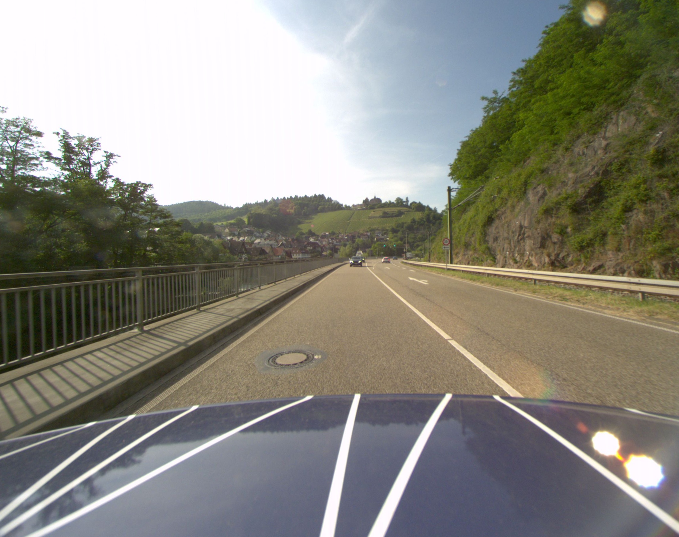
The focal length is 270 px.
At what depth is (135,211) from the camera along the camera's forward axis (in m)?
38.3

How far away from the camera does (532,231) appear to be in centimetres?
2168

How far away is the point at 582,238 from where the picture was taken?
16.3 m

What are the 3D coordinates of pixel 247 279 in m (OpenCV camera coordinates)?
(-3.49, 0.42, 10.70)

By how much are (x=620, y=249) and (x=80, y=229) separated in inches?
2020

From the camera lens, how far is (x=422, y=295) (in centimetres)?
1095

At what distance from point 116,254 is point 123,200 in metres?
7.33

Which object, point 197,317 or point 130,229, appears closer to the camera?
point 197,317

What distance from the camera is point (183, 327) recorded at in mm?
6286

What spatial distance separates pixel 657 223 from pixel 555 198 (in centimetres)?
707

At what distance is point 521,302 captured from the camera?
855 centimetres

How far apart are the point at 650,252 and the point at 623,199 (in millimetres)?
3437

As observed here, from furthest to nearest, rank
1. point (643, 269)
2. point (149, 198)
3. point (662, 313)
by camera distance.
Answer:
point (149, 198) → point (643, 269) → point (662, 313)

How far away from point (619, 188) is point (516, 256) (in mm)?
9795

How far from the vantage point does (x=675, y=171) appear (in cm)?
1201

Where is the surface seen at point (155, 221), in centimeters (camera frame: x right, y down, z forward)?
(-3169, -828, 4913)

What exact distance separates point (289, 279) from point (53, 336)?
552 inches

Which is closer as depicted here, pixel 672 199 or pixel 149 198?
pixel 672 199

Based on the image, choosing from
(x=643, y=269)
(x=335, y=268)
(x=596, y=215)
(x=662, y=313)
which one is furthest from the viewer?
(x=335, y=268)

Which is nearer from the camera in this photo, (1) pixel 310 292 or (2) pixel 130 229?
(1) pixel 310 292

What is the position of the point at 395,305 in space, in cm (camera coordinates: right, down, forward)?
(189, 121, 894)

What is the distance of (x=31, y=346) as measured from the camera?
3.78 meters

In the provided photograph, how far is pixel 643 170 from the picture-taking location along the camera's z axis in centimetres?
1358
